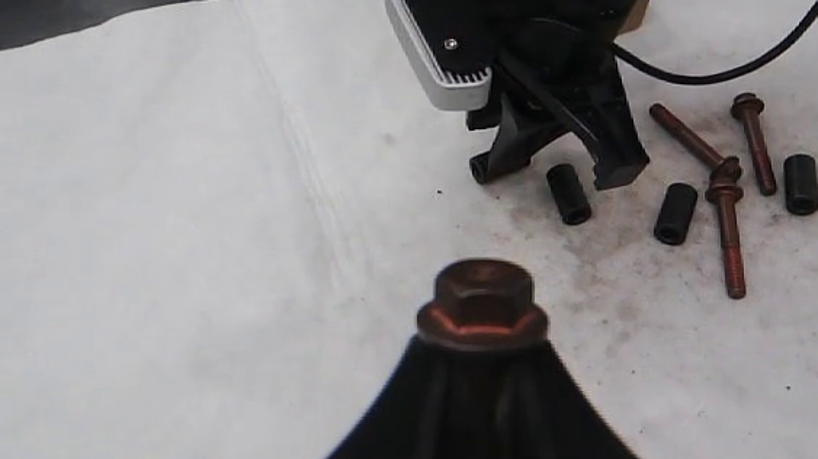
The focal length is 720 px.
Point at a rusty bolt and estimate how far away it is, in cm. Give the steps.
Pixel: (483, 310)
Opposite edges: (426, 305), (535, 305)
Apparent span = 535 - 426 = 109 px
Real span ≈ 1.7 cm
Depth = focal length × real span / apparent span = 720 × 1.7 / 109 = 11.2 cm
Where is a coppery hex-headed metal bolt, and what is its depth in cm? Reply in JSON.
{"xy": [747, 103], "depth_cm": 45.9}
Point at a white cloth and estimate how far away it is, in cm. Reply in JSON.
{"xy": [240, 196], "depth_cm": 42.1}
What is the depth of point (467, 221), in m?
0.411
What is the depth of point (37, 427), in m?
0.333
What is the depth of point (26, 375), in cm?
34.9
